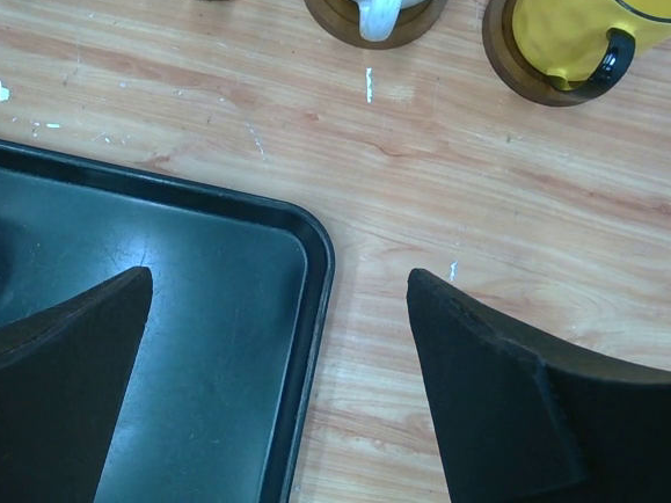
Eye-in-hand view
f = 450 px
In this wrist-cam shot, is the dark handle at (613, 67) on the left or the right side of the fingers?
right

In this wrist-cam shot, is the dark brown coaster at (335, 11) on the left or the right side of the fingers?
right

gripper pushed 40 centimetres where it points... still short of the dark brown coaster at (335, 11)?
no

